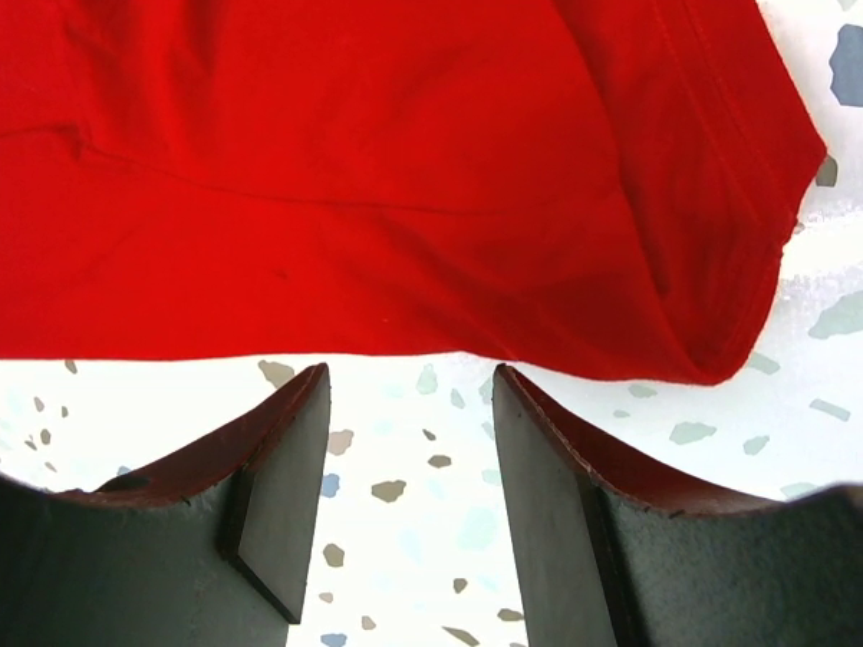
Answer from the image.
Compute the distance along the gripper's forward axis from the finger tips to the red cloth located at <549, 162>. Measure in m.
0.058

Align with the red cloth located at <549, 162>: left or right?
right

